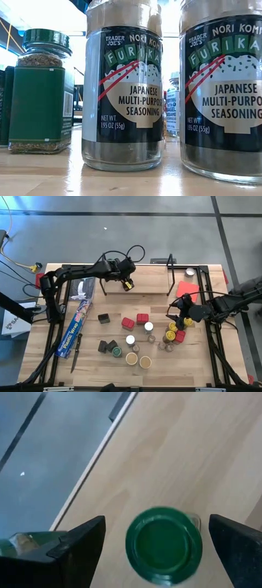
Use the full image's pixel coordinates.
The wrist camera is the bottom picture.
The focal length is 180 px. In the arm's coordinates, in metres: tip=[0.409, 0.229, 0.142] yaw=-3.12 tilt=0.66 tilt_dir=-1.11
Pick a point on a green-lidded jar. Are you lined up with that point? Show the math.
Green-lidded jar: at (164, 544)
Going straight down, the gripper lands at: (155, 522)
Offset right in the image ≈ 0.006 m
Offset up in the image ≈ -0.013 m
Image right, in the arm's axes = (cos(yaw), sin(yaw)) = (cos(-3.12), sin(-3.12)) = (-1.000, -0.022)
Image up, in the arm's axes = (-sin(yaw), cos(yaw)) = (0.022, -1.000)
Move = offset right × image right + offset up × image up = 0.006 × (-1.000, -0.022) + (-0.013) × (0.022, -1.000) = (-0.006, 0.013) m
New position = tip + move = (0.409, 0.229) + (-0.006, 0.013) = (0.403, 0.242) m
Distance to move = √((-0.006)² + 0.013²) = 0.014 m
Lined up (within 0.02 m)? 0.014 < 0.02, so yes
